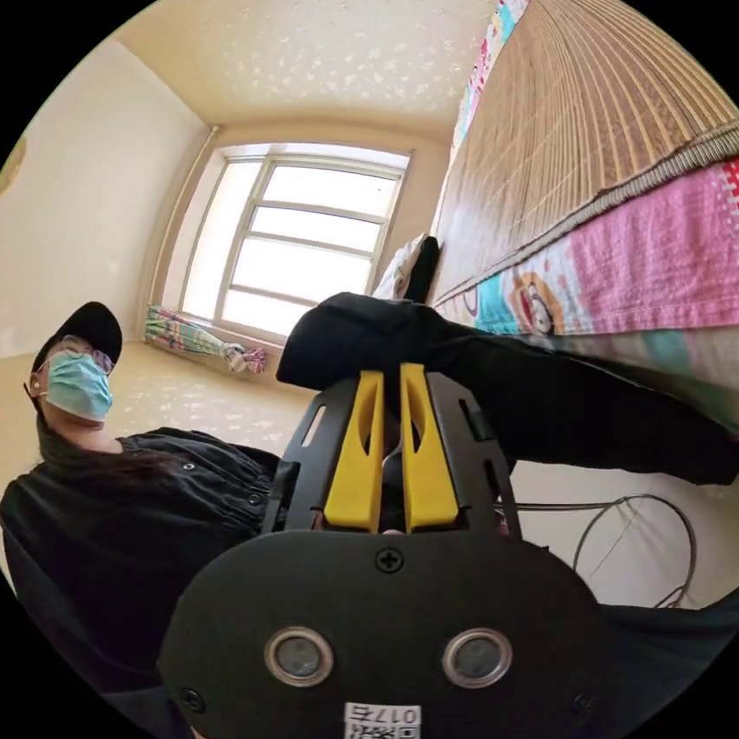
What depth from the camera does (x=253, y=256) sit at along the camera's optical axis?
1777mm

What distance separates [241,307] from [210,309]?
0.33 m

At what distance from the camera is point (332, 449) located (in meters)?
0.08

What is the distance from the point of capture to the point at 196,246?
1.73 m

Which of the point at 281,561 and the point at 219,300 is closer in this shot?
the point at 281,561

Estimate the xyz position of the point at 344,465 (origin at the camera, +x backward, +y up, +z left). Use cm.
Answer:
(-7.3, -3.0, 0.8)

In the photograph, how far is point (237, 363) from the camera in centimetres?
174.3

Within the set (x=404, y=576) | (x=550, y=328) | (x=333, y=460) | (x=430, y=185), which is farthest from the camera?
(x=430, y=185)

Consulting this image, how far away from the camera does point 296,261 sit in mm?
1760

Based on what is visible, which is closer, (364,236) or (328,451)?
(328,451)

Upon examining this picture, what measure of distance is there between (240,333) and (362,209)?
1385 mm

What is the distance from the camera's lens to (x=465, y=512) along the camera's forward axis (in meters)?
0.06

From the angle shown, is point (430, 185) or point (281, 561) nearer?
point (281, 561)

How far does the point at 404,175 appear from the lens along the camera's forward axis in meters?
1.42

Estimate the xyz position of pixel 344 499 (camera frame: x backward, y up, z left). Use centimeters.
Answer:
(-6.4, -3.7, 0.8)

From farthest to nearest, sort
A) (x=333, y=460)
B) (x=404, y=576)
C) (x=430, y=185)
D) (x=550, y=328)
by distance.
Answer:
1. (x=430, y=185)
2. (x=550, y=328)
3. (x=333, y=460)
4. (x=404, y=576)

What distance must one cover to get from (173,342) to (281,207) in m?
1.41

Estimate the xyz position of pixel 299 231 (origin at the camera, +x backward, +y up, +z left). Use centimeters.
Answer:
(-170.8, 106.7, 56.4)

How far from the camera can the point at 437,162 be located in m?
1.36

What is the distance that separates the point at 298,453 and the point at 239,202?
242.5 centimetres

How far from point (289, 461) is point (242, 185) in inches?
98.84

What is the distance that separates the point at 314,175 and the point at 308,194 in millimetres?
184

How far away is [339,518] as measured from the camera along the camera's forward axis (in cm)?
5.9
